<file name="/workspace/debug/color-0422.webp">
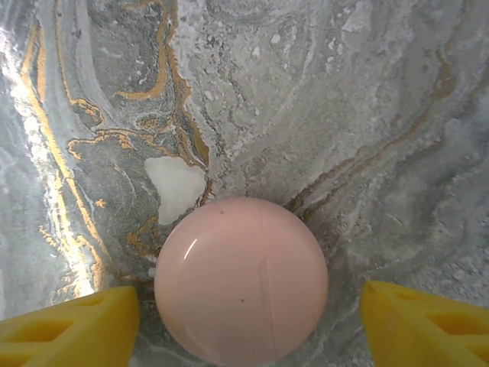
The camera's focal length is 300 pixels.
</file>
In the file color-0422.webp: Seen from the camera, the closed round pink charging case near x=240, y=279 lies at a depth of 76 millimetres.
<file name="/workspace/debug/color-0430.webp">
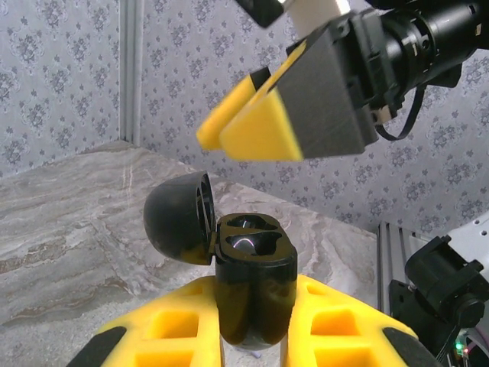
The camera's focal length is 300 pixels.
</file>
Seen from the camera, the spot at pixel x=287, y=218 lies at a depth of 652 millimetres.
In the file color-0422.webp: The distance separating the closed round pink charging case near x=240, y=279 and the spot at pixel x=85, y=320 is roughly 37 millimetres.
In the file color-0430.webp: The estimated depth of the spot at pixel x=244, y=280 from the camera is 71 millimetres.
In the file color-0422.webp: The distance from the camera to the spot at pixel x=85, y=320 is 69 millimetres.
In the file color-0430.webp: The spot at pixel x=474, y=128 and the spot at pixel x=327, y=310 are 677 millimetres apart.
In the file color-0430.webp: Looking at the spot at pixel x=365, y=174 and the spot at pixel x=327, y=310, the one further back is the spot at pixel x=365, y=174.
